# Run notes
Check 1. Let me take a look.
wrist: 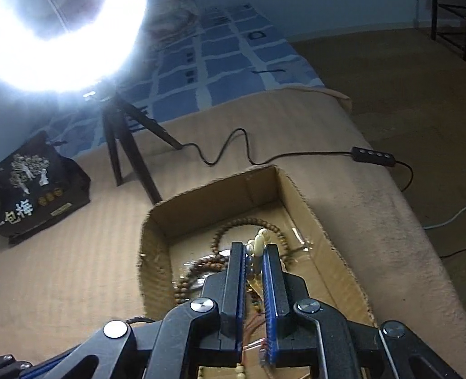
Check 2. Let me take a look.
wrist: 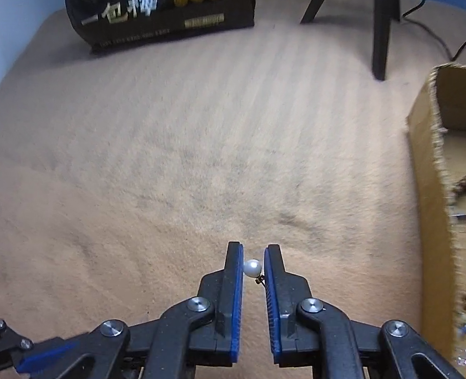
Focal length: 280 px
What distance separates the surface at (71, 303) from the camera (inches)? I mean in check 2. 7.1 inches
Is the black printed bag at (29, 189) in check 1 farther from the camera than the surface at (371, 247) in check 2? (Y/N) Y
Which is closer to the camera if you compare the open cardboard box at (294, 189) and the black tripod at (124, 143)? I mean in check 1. the open cardboard box
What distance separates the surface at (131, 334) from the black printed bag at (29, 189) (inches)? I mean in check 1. 18.9 inches
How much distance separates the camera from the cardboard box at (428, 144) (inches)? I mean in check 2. 5.1 inches
